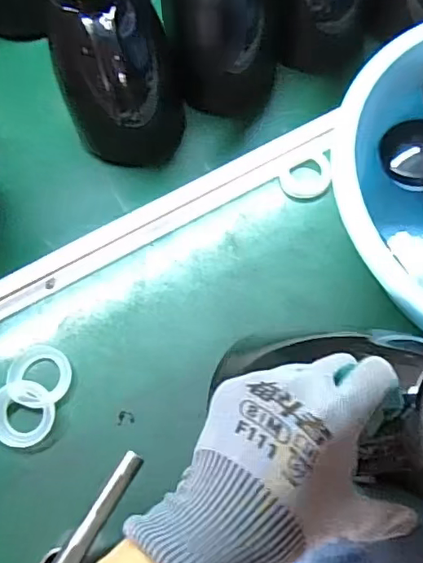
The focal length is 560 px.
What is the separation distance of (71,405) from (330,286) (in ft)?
0.911

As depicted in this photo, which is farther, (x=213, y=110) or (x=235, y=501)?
(x=213, y=110)

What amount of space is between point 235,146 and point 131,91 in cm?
17.9

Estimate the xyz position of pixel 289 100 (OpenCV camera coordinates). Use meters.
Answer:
(0.098, -0.228, 0.685)

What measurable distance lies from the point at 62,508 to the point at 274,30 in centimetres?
55.0

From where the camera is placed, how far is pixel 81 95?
56.7 cm

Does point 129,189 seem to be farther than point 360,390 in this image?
Yes

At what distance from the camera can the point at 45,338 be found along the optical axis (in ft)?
1.859

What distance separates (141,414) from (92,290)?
0.462ft

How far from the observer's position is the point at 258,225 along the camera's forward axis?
1.983 feet

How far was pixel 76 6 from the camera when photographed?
488mm

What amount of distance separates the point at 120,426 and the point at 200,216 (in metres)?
0.241

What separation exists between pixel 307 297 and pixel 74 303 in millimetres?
239

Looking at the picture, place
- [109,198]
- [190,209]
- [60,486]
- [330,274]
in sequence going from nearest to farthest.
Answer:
[60,486]
[330,274]
[190,209]
[109,198]

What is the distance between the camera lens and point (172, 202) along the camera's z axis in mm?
634

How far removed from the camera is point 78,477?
514 millimetres

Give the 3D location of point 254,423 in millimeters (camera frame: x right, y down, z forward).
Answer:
(22, 71, 286)

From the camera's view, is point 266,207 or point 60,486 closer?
point 60,486

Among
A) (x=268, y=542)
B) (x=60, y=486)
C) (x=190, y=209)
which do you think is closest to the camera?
(x=268, y=542)

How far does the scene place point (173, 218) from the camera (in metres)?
0.627

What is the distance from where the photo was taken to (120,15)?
50.7 cm

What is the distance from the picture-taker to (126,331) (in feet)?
1.851

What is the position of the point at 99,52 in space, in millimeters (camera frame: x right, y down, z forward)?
(-97, -199, 474)
